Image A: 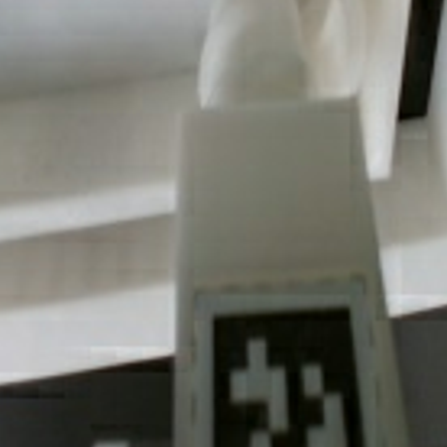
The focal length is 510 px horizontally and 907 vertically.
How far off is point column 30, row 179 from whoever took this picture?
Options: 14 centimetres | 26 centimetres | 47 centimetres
14 centimetres

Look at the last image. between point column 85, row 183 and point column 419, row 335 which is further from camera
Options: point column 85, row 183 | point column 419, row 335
point column 419, row 335

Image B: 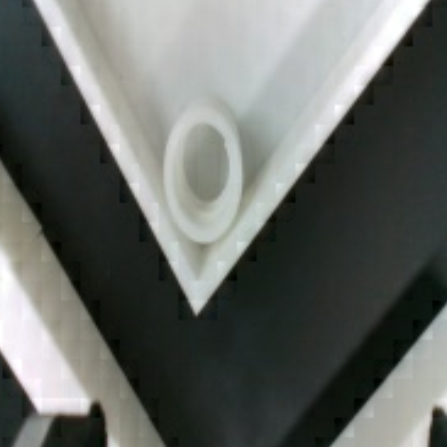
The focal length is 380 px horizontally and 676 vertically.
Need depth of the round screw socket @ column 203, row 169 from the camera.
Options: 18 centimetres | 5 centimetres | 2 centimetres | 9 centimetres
18 centimetres

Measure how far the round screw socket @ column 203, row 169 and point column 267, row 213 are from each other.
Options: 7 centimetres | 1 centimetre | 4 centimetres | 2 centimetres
4 centimetres

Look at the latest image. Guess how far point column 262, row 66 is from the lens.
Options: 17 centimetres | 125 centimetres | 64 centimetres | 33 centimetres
17 centimetres

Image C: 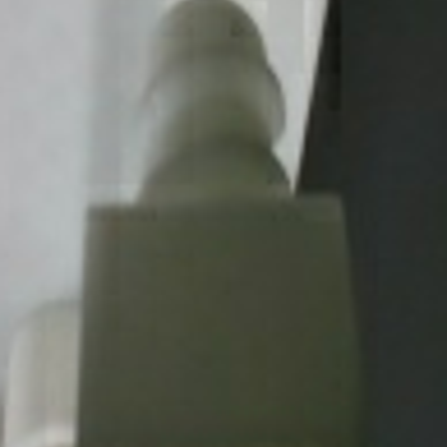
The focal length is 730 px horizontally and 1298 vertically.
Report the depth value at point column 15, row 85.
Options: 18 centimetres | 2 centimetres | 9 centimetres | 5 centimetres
18 centimetres

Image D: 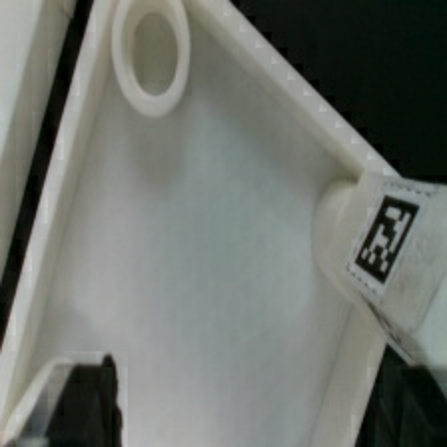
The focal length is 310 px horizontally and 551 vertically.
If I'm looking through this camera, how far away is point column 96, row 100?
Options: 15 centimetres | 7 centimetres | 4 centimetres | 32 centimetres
15 centimetres

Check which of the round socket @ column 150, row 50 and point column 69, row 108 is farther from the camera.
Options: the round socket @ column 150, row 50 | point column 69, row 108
the round socket @ column 150, row 50

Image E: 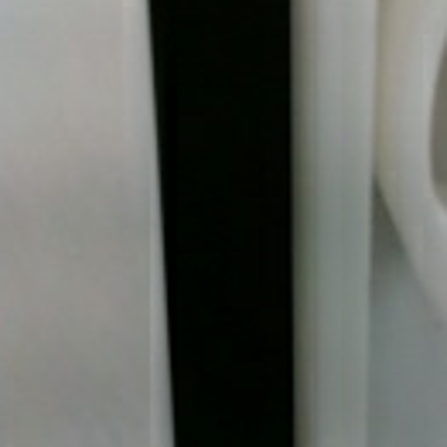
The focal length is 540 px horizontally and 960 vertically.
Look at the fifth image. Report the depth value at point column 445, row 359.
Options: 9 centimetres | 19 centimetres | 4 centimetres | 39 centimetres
9 centimetres

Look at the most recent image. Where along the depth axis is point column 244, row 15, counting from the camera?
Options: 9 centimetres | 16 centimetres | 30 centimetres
9 centimetres

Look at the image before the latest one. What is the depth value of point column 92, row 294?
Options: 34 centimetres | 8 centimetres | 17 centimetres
17 centimetres

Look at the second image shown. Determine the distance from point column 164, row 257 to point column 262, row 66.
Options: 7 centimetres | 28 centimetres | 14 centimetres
7 centimetres

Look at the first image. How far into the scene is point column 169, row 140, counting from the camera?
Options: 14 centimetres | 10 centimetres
14 centimetres

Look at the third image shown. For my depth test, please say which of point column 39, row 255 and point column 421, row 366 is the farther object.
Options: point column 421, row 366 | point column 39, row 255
point column 421, row 366

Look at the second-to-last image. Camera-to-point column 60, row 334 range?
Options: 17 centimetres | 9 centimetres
17 centimetres

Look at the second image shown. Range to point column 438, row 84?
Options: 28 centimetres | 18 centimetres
18 centimetres

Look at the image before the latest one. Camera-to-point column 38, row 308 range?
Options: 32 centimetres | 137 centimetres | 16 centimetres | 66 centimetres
16 centimetres

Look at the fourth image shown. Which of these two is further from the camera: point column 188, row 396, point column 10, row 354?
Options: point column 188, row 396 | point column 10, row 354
point column 188, row 396

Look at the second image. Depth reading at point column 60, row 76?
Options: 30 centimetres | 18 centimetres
18 centimetres

